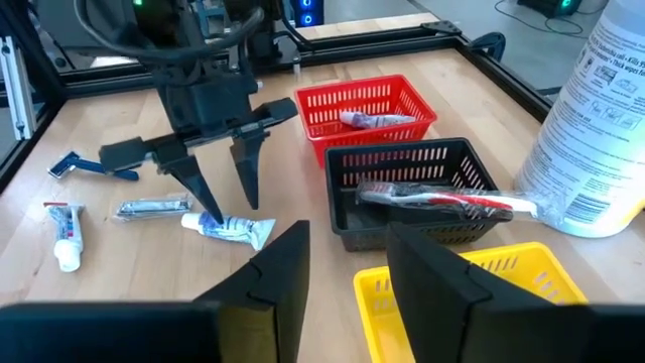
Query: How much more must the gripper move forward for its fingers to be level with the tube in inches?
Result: The tube: 7.3 inches.
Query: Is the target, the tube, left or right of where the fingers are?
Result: I'd say left.
